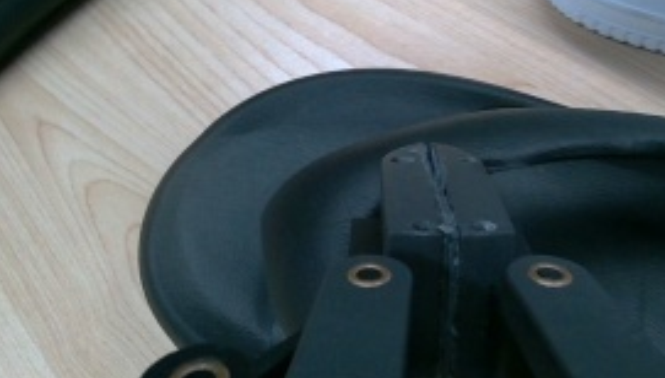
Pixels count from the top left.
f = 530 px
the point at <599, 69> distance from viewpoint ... 17.2 centimeters
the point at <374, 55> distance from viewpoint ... 20.2 centimeters
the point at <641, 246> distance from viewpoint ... 12.6 centimeters
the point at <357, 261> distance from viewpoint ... 7.8 centimeters
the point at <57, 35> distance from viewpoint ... 25.9 centimeters
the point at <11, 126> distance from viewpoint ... 24.1 centimeters
